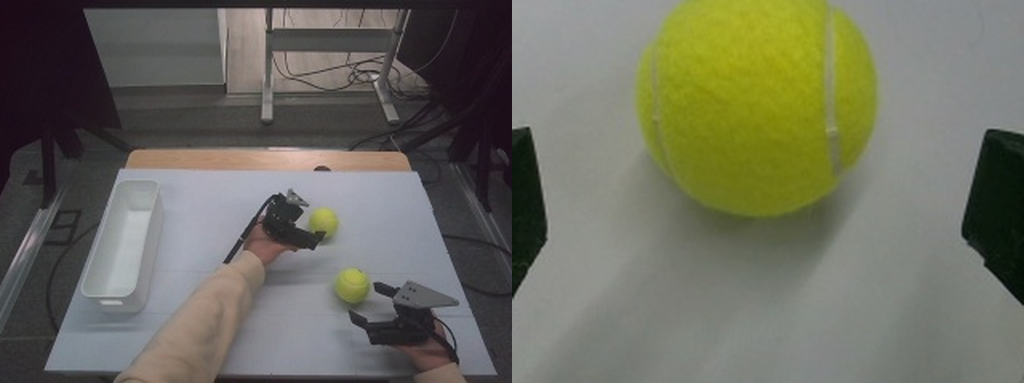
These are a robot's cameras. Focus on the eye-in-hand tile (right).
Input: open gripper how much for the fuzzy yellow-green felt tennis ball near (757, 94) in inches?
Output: roughly 2.3 inches
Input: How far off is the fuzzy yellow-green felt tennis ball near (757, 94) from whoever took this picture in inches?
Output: roughly 4.2 inches
